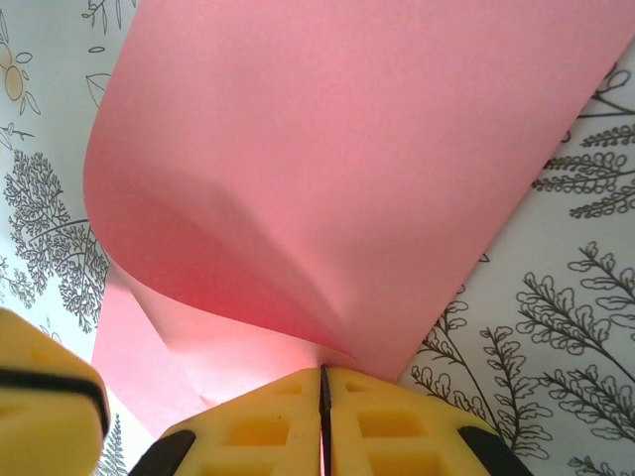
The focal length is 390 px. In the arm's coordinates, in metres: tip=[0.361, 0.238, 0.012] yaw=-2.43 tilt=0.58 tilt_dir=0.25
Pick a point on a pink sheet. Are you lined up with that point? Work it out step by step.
Pink sheet: at (308, 166)
Where the gripper would land: (326, 383)
Gap right in the image: about -0.002 m
Gap up in the image: about 0.052 m
Image right, in the arm's axes = (cos(yaw), sin(yaw)) = (cos(-2.43), sin(-2.43)) = (-0.757, -0.653)
Image up, in the arm's axes = (-sin(yaw), cos(yaw)) = (0.653, -0.757)
Move = gap right * image right + gap up * image up = -0.002 * (-0.757, -0.653) + 0.052 * (0.653, -0.757) = (0.035, -0.038) m
New position = tip + move = (0.361, 0.238) + (0.035, -0.038) = (0.396, 0.200) m
Length of the move = sqrt(0.035^2 + (-0.038)^2) = 0.052 m
Lined up (within 0.02 m)? 0.052 >= 0.02, so no
